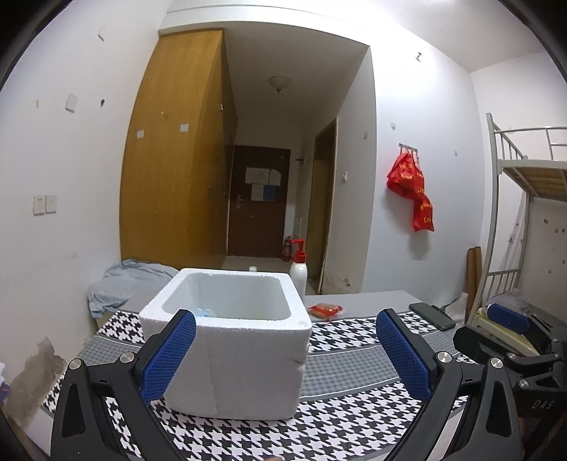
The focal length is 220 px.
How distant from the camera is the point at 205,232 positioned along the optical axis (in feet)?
6.66

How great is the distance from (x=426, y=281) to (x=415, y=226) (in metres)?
0.58

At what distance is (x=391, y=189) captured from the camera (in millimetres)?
1417

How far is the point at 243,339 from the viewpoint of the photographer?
0.19m

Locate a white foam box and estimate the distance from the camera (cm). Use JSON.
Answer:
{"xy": [226, 336], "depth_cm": 19.0}

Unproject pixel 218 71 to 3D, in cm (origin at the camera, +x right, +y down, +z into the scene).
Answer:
(-58.8, -155.3, 140.8)

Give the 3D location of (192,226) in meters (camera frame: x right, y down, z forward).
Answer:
(-0.693, -0.151, 1.524)

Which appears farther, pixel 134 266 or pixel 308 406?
pixel 134 266

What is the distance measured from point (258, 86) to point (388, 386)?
10.219ft

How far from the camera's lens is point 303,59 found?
161.2 cm

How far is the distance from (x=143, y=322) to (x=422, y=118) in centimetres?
214.2

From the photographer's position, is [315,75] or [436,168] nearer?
[436,168]

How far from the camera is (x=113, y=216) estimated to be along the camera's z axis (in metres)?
1.20

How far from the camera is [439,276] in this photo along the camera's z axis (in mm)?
1688

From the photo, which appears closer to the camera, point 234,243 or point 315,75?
point 315,75

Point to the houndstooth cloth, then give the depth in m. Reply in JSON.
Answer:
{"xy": [340, 358], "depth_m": 0.377}

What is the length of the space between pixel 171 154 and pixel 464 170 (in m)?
2.60

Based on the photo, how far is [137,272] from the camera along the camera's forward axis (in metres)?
1.25

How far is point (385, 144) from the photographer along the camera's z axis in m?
1.37
